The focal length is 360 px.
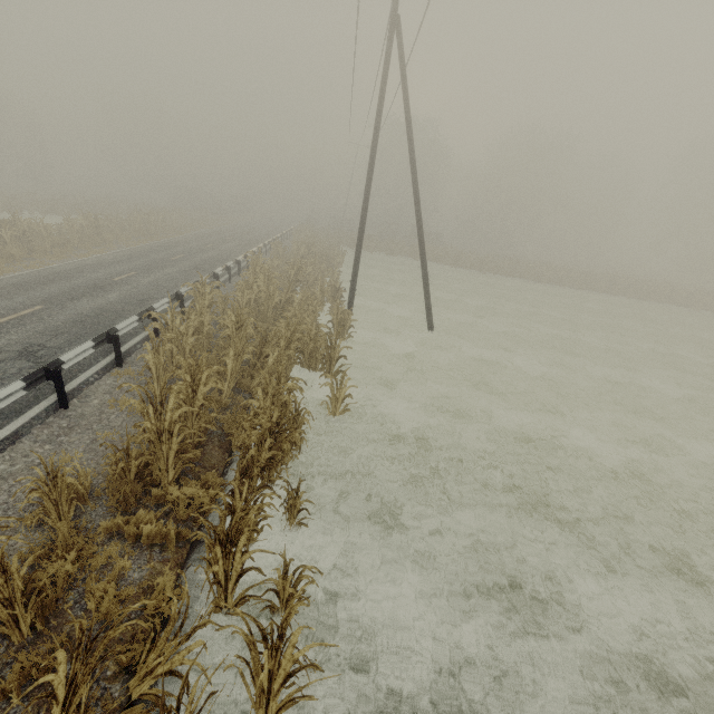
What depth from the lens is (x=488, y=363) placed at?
47.9 feet

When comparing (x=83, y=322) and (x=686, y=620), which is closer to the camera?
(x=686, y=620)

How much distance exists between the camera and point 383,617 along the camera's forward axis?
4922mm

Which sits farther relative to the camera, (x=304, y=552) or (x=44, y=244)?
(x=44, y=244)

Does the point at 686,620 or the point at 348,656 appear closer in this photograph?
the point at 348,656

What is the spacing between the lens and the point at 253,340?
11883 mm

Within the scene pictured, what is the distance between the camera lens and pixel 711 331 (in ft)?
83.3

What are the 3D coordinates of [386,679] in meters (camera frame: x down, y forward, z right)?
(3.87, 4.27, 0.35)

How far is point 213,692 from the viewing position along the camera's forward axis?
3115 millimetres

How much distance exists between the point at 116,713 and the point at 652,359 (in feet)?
73.7

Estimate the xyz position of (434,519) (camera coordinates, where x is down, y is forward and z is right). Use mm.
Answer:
(3030, 6664, 1447)

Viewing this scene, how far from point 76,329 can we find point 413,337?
12256mm

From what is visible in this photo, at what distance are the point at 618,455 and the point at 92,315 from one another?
52.7 feet

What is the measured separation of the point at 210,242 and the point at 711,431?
100.0 feet

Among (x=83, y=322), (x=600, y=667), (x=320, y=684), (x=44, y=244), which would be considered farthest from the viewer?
(x=44, y=244)

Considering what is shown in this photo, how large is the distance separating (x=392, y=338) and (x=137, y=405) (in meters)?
11.6

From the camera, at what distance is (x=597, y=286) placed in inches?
1359

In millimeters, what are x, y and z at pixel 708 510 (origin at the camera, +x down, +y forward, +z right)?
(3464, 8062, 7949)

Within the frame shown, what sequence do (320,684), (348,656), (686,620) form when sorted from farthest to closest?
(686,620) > (348,656) > (320,684)
